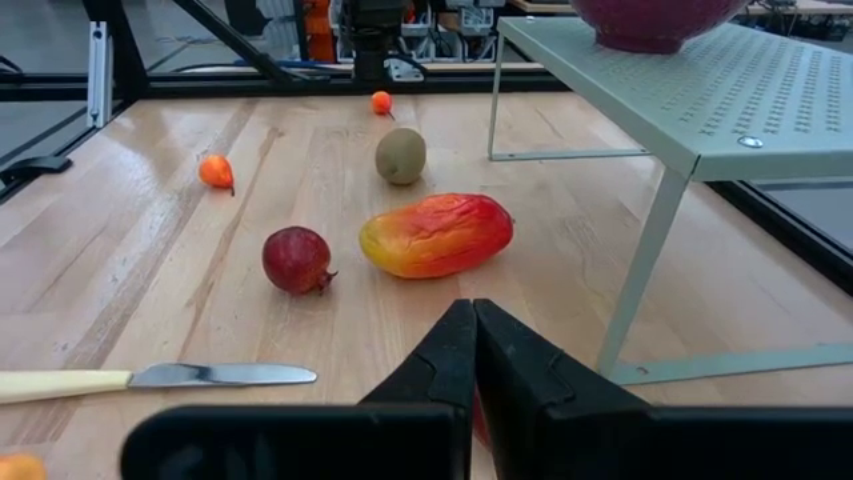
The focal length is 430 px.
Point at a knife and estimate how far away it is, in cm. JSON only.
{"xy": [51, 384], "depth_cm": 24.7}
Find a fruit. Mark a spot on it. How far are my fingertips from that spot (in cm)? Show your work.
Where the fingertips would meet: at (471, 314), depth ≈ 10.9 cm
Fruit: at (428, 240), depth ≈ 31.7 cm
Forward = object depth - fingertip depth = 31.7 - 10.9 = 20.8 cm
Right of the fingertips ≈ -1.1 cm
Down from the fingertips ≈ -1.9 cm
Distance = √(forward² + right² + down²) = √(20.8² + (-1.1)² + (-1.9)²) = 20.9 cm
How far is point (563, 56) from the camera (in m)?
0.298
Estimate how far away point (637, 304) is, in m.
0.232
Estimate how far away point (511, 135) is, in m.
0.582
